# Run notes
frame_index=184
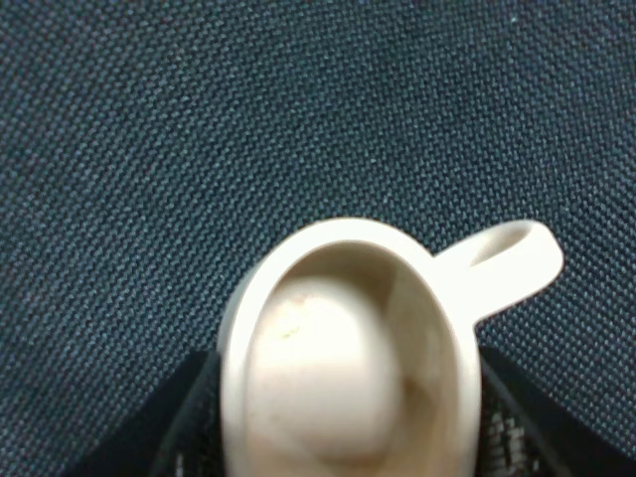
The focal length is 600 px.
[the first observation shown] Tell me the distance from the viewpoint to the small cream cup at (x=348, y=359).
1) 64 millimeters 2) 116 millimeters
2
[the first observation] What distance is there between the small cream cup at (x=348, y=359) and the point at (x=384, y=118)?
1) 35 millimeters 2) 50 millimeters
2
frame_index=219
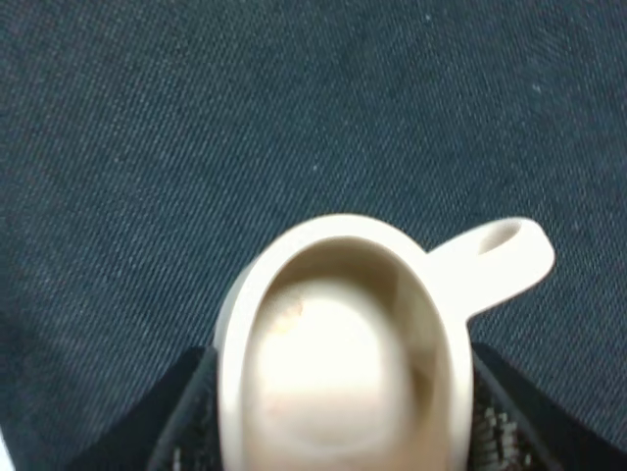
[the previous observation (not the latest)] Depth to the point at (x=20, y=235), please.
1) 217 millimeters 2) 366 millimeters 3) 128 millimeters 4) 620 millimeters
3
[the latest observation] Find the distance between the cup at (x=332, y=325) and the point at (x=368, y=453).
26 millimeters
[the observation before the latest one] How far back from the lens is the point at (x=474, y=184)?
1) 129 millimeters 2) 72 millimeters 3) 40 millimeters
1
